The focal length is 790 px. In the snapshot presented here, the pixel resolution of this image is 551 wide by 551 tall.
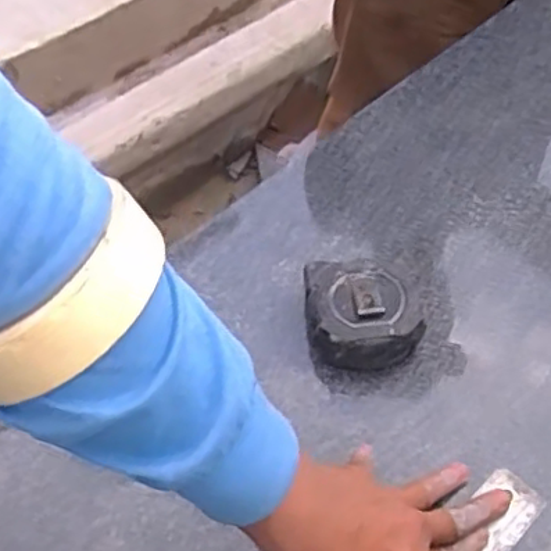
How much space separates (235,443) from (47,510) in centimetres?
23.9

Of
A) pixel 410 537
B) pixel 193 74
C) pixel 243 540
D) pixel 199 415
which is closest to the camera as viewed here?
pixel 199 415

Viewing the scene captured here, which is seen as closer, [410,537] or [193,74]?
[410,537]

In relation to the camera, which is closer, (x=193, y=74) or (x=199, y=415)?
(x=199, y=415)

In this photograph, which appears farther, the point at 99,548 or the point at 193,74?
the point at 193,74

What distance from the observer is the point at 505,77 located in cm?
75.3

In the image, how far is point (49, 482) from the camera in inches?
20.53

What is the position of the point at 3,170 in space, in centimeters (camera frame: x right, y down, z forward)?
(-7.9, -3.1, 24.5)

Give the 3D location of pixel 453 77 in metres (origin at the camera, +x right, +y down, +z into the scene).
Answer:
(0.171, -0.190, 0.754)

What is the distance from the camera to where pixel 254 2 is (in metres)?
2.110

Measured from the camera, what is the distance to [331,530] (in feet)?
1.202

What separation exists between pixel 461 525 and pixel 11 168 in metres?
0.342

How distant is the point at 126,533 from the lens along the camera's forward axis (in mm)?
497

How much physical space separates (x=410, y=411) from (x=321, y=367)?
72 mm

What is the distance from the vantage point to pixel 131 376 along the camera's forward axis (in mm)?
292

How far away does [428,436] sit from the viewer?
52.4 cm

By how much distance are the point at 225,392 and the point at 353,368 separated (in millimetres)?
249

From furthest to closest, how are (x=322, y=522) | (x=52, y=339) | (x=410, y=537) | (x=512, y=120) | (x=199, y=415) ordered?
(x=512, y=120), (x=410, y=537), (x=322, y=522), (x=199, y=415), (x=52, y=339)

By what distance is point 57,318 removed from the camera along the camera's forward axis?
0.263m

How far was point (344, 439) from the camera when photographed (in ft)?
1.725

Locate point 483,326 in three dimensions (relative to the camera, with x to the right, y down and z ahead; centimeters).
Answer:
(15.7, 3.9, 58.1)

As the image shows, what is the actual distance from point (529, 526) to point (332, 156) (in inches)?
13.85
